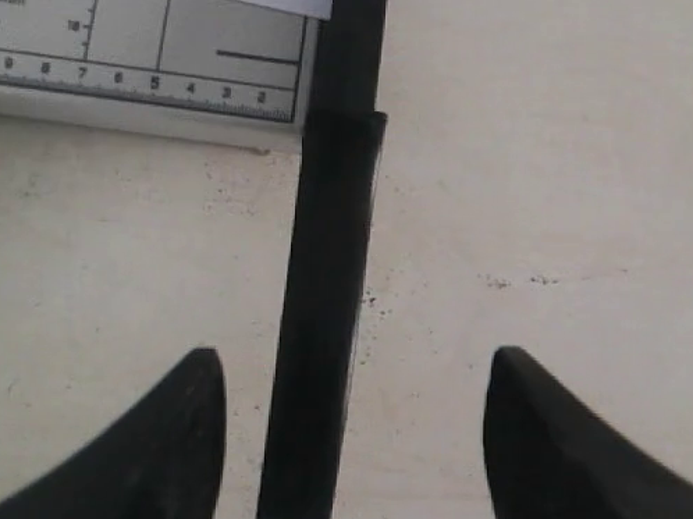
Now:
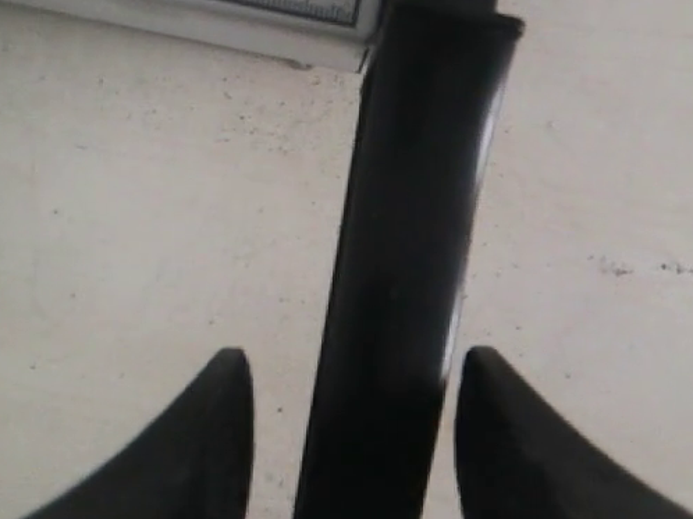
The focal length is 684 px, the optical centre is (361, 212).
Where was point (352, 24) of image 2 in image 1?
[291, 121]
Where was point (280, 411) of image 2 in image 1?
[257, 408]
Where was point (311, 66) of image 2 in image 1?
[267, 151]
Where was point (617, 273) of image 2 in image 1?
[499, 286]
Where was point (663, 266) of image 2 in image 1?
[532, 279]
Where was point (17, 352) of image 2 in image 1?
[56, 375]
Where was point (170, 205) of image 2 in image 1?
[169, 257]
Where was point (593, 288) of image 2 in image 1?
[483, 299]
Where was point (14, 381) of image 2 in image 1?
[54, 398]
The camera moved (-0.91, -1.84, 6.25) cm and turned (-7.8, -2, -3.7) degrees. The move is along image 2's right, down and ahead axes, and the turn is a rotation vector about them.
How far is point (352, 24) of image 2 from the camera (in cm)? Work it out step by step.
In image 1: (291, 121)
Lens distortion: small
Corrected for the turn = (291, 121) rotated by (7.8, 2, 3.7) degrees = (323, 21)
Parallax in x = 323 - 352 = -29 px
Pixels from centre = 323 - 361 = -38 px
Depth = (focal length * move right - pixels from centre * move ahead) / parallax = (684 * (-0.91) - (-38) * 6.25) / (-29) = (-622.44 - (-237.5)) / (-29) = -384.94 / (-29) = 13.3 cm
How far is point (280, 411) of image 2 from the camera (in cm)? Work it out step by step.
In image 1: (257, 408)
Lens distortion: small
Corrected for the turn = (257, 408) rotated by (7.8, 2, 3.7) degrees = (275, 304)
Parallax in y = 304 - 411 = -107 px
Pixels from centre = 304 - 212 = 92 px
Depth = (focal length * move down - pixels from centre * move ahead) / parallax = (684 * (-1.84) - 92 * 6.25) / (-107) = (-1258.56 - 575) / (-107) = -1833.56 / (-107) = 17.1 cm
